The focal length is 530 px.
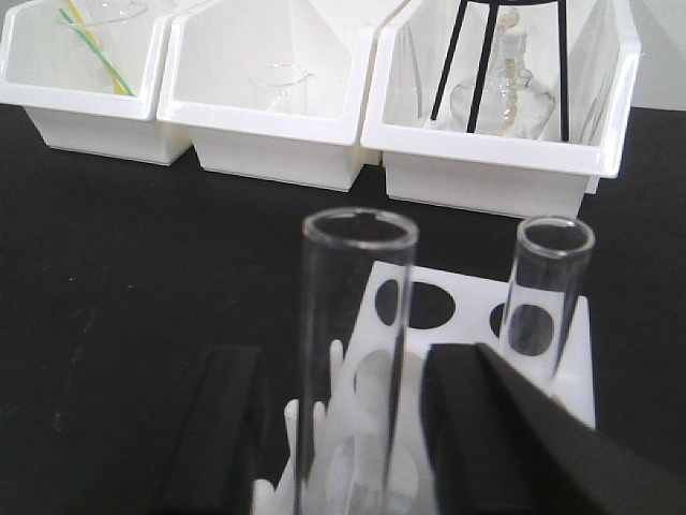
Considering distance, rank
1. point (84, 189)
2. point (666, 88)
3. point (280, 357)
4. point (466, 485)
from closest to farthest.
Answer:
1. point (466, 485)
2. point (280, 357)
3. point (84, 189)
4. point (666, 88)

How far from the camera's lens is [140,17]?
455mm

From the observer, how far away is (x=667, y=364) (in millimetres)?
266

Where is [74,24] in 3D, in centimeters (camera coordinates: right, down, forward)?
(-23.1, -18.6, 46.2)

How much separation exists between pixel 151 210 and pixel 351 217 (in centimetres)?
32.0

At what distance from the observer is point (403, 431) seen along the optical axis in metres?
0.14

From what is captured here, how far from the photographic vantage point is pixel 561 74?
1.351 ft

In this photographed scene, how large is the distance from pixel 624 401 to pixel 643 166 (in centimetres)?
23.5

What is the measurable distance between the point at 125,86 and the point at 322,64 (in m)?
0.20

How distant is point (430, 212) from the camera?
14.82 inches

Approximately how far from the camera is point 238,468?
0.08 metres

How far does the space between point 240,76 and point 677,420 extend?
397 mm

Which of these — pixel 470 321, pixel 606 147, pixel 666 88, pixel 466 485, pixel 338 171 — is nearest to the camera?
pixel 466 485

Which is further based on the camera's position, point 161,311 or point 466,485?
point 161,311

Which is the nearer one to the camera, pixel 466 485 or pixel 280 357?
pixel 466 485

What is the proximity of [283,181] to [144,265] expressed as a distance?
0.13 metres

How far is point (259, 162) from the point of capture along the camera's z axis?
1.346 feet

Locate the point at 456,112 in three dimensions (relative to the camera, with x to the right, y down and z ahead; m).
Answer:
(0.089, -0.099, 0.414)

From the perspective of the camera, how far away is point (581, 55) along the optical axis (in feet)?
1.47

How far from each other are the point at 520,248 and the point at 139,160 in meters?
0.40

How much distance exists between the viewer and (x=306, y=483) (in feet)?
0.42

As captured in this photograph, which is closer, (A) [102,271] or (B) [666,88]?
(A) [102,271]

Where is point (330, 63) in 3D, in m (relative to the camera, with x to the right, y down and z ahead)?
(-0.011, -0.184, 0.557)
